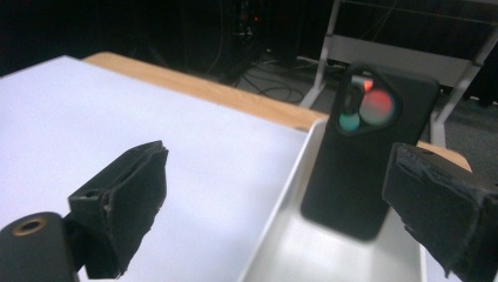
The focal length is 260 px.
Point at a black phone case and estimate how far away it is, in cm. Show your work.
Pixel: (343, 203)
Edges: (336, 230), (395, 70)
Size in the image = √((395 − 336)² + (230 − 70)²) = 171 px
Real size ≈ 16.0 cm
Depth = focal length × real size / size in the image = 260 × 16.0 / 171 = 24.3 cm
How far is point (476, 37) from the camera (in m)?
1.416
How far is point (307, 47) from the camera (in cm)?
203.5
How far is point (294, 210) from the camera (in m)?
0.275
